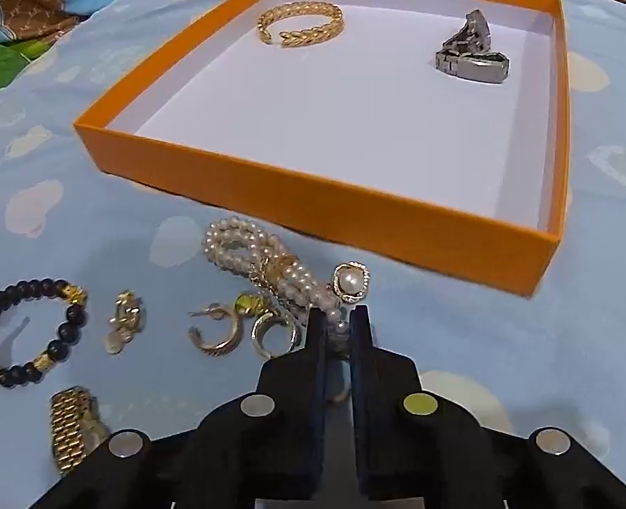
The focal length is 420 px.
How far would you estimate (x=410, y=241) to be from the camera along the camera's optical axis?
0.425 ft

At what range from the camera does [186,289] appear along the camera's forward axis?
6.00 inches

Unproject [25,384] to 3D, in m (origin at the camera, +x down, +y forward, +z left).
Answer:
(0.055, 0.138, 0.117)

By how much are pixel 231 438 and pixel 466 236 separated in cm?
8.4

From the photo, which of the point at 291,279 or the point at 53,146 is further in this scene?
the point at 53,146

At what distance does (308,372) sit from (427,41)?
21.7cm

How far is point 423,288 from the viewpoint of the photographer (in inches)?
5.35

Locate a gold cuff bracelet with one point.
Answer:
(301, 23)

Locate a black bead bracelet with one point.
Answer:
(66,330)

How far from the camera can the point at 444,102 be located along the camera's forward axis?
0.628ft

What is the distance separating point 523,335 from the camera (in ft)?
0.395

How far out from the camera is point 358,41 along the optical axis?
9.36 inches

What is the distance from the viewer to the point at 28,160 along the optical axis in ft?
0.749

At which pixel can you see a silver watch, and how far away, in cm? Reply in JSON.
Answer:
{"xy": [471, 58], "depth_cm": 19.4}

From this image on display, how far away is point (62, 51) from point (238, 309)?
362 mm

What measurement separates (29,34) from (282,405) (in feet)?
2.294

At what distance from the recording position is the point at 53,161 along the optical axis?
221 mm

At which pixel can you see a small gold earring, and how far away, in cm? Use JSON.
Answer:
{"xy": [124, 318], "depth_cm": 14.6}

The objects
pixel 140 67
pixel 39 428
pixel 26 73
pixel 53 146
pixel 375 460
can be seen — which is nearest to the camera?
pixel 375 460

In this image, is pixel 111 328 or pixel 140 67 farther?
pixel 140 67

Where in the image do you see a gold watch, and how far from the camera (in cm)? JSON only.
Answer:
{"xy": [71, 427], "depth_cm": 11.6}

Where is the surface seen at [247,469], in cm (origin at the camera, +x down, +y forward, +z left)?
(3.8, 6.7, 1.2)

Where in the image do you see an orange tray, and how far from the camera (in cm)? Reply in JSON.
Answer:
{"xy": [323, 197], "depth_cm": 13.2}
